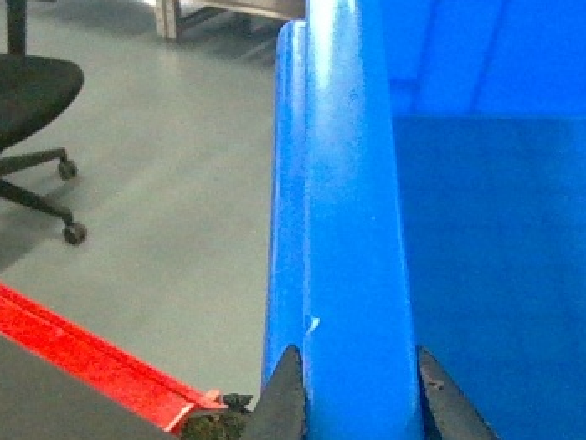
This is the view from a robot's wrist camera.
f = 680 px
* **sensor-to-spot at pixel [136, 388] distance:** 48 cm
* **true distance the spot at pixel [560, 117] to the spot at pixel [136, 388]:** 33 cm
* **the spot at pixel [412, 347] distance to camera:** 9 cm
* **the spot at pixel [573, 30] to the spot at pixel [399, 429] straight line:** 25 cm
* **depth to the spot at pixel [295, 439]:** 8 cm
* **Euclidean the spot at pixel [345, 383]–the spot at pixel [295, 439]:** 1 cm
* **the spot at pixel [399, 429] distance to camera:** 8 cm
